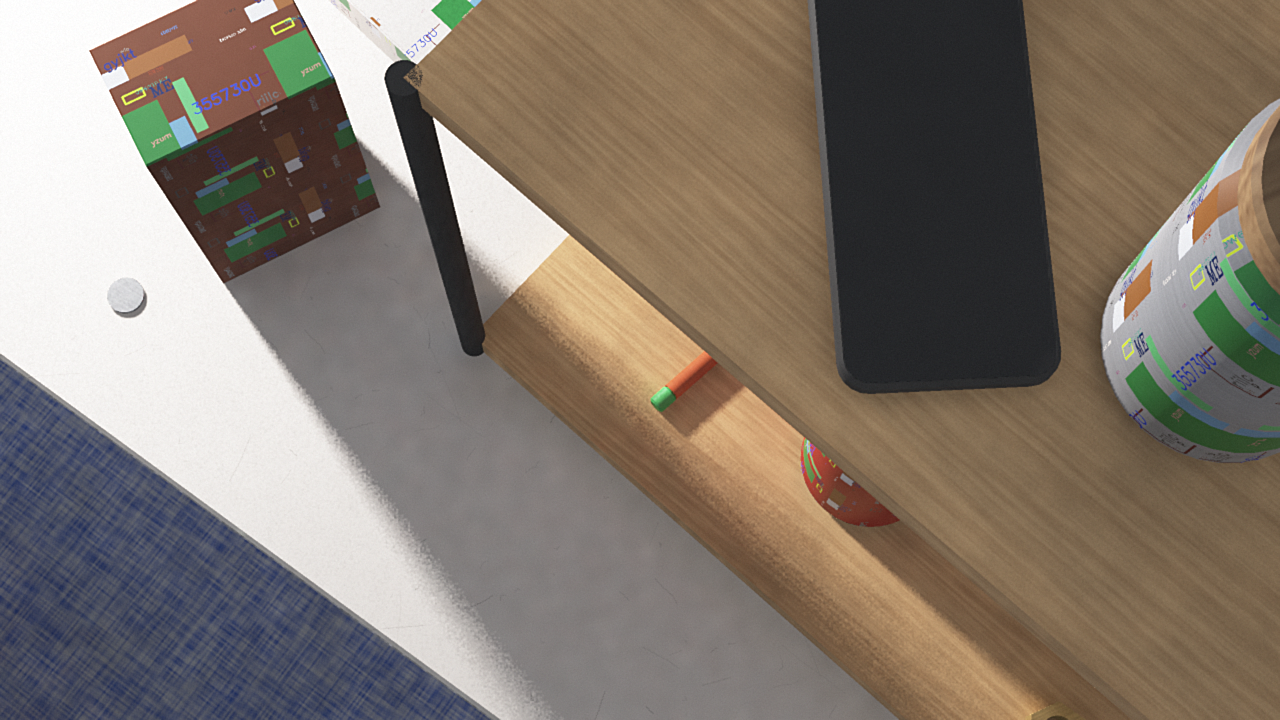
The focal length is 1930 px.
Q1. Between the box seen at x=239, y=127 and the coin seen at x=125, y=295, how far is it?
A1. Around 18.4 cm.

Q2. which of the coin seen at x=125, y=295 and the box seen at x=239, y=127 does the camera see from farther away
A2. The coin.

Q3. what is distance of the spot at pixel x=260, y=41 to the camera
A3. Around 83.2 cm.

Q4. Calculate the distance from the spot at pixel x=584, y=268 to the spot at pixel x=195, y=319.
A4. Around 19.8 cm.

Q5. What's the z-distance of the spot at pixel x=195, y=319 from the camera?
A5. Around 97.3 cm.

Q6. What's the camera depth reading for the spot at pixel x=973, y=469?
A6. Around 61.6 cm.

Q7. What is the depth value of the spot at pixel x=584, y=268?
A7. Around 96.6 cm.

